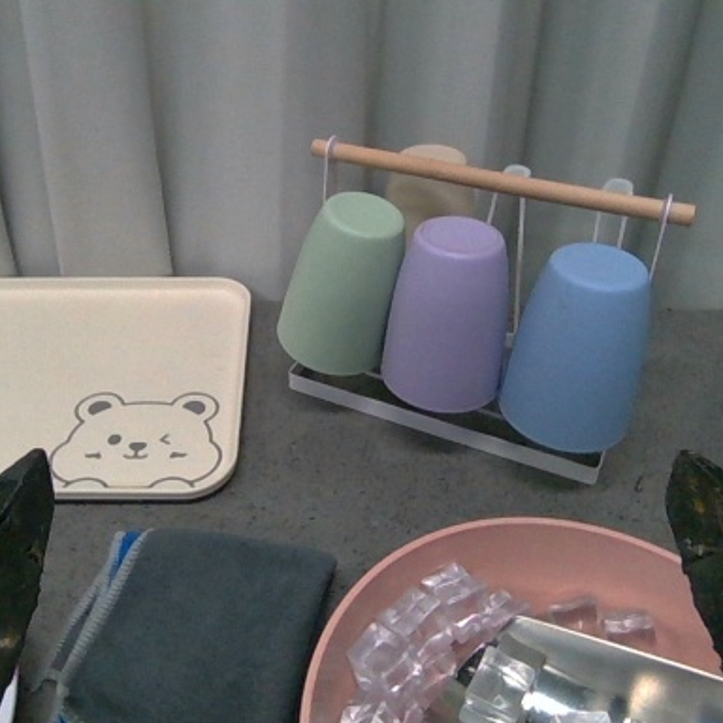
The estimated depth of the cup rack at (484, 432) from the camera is 50.7 cm.
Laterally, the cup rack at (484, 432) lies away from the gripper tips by 12.7 cm to the right.
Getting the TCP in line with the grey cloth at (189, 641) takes 5.6 cm to the left and 26.5 cm down.
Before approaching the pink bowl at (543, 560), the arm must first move 10.8 cm to the right and 19.8 cm down.
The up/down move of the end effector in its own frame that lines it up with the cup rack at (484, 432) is 26.1 cm down.
